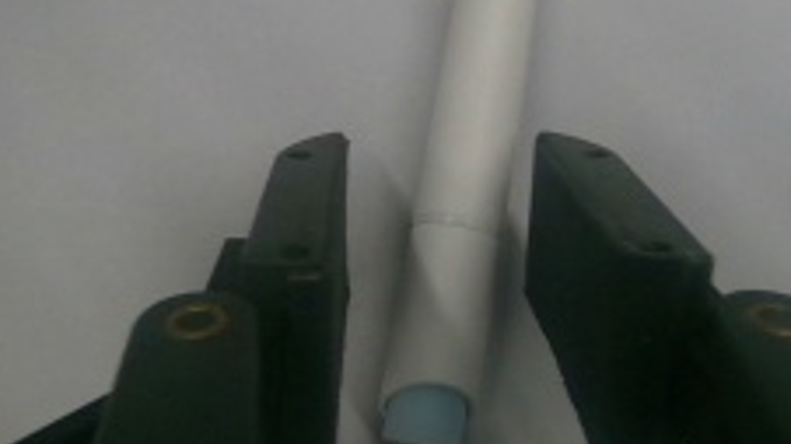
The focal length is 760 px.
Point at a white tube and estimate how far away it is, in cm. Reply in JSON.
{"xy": [435, 351], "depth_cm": 9.9}
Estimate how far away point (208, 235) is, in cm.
11.5
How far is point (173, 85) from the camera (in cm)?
12.4
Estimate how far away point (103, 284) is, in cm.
11.2
